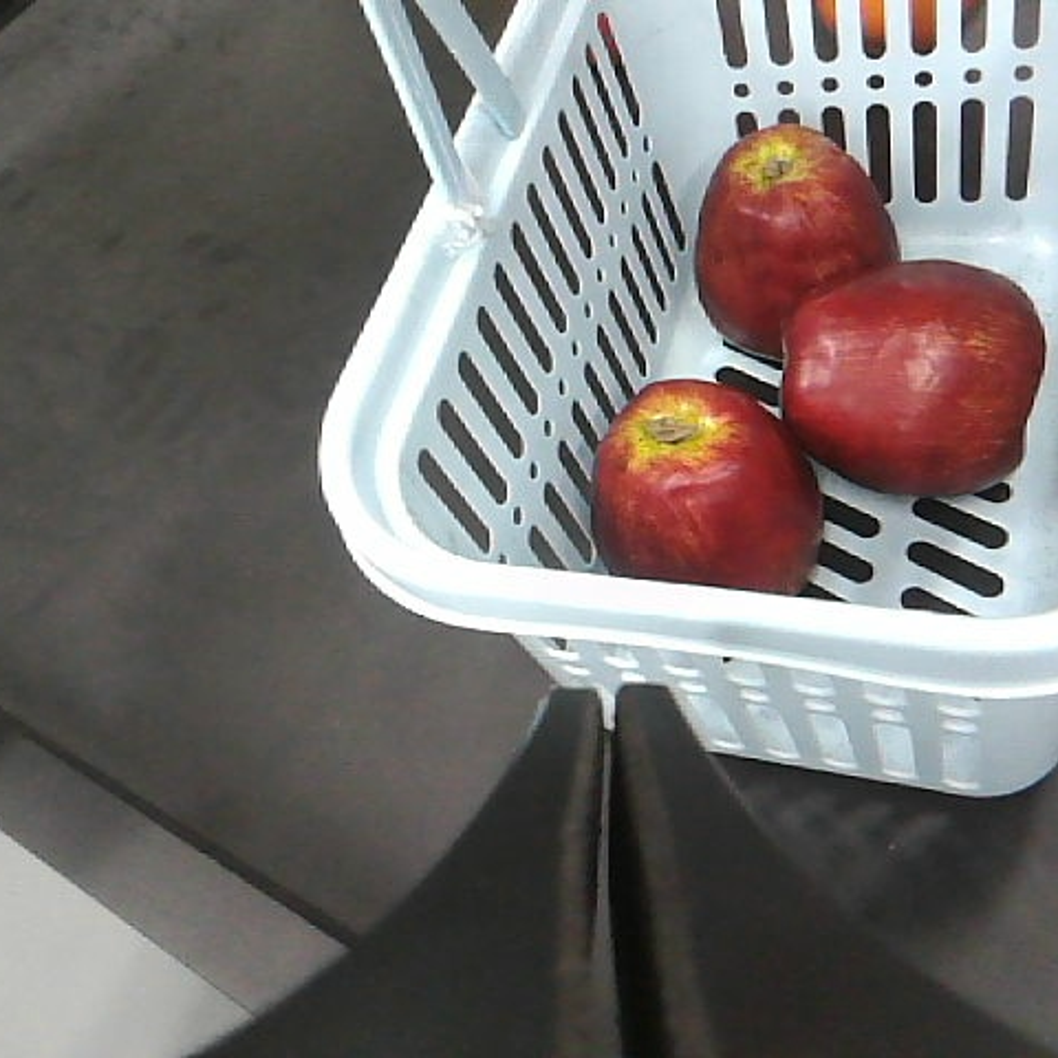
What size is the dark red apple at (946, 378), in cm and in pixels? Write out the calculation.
Actual size ≈ 7.2 cm
Edge pixels: (783, 378), (1041, 378)
Apparent size = 1041 - 783 = 258 px
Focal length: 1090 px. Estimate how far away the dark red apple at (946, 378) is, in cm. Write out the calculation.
Distance from the camera = focal length × actual size / apparent size = 1090 × 7.2 / 258 = 30.4 cm
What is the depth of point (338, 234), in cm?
56.7
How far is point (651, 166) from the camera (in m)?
0.400
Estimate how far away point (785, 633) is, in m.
0.208
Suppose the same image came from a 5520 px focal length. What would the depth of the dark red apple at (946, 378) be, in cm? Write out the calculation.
Distance from the camera = focal length × actual size / apparent size = 5520 × 7.2 / 258 = 154.0 cm
